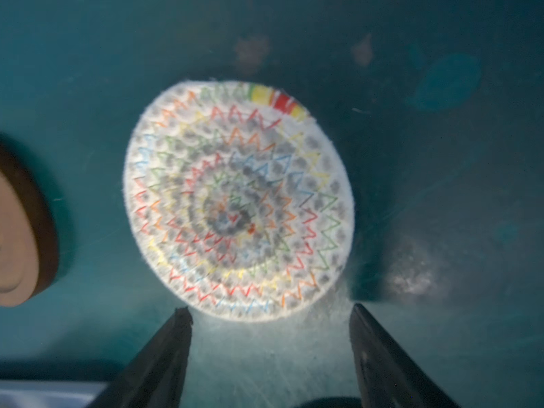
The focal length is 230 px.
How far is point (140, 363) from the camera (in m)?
0.065
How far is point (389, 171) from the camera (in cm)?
8.7
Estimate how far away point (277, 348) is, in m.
0.121
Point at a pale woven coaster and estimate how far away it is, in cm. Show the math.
Location: (239, 203)
Opposite edges: (238, 82), (238, 320)
Apparent size = 320 - 82 = 238 px
Physical size ~ 10.3 cm
Depth = focal length * physical size / apparent size = 230 * 10.3 / 238 = 10.0 cm
